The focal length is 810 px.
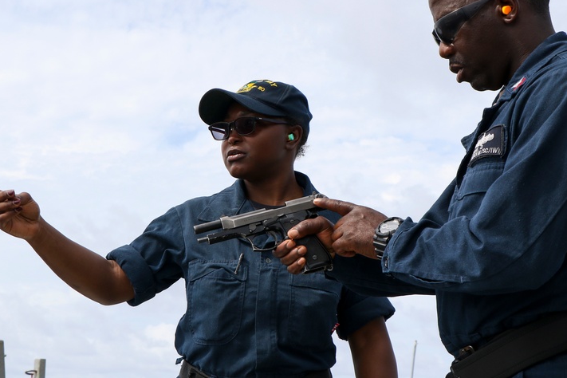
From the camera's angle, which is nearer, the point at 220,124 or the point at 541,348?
the point at 541,348

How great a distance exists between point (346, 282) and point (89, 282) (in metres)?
1.36

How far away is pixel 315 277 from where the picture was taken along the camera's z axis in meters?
3.55

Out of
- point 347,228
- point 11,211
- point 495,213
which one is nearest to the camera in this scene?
point 495,213

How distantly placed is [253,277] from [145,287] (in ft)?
1.80

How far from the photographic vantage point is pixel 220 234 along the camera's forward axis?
3.26 metres

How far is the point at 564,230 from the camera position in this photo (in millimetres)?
2031

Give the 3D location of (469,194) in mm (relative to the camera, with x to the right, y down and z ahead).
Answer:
(520, 15, 2263)

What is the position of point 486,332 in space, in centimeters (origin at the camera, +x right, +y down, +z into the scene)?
(56, 40, 224)

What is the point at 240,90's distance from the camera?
3.96 m

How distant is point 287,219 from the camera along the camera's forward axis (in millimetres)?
3181

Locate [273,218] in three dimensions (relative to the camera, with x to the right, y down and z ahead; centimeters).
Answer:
(-4, 12, 322)

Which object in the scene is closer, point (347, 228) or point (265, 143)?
point (347, 228)

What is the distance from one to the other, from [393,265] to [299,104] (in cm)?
187

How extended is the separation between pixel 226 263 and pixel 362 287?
3.13ft

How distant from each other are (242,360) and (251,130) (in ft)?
3.60

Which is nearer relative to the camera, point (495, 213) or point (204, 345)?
point (495, 213)

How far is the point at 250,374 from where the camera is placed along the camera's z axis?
336cm

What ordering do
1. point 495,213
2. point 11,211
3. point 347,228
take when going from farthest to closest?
1. point 11,211
2. point 347,228
3. point 495,213

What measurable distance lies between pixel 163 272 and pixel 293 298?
26.6 inches

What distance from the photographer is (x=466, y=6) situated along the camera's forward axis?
2487 millimetres

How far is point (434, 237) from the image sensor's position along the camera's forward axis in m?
2.17

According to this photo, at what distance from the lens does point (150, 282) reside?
3.73 meters
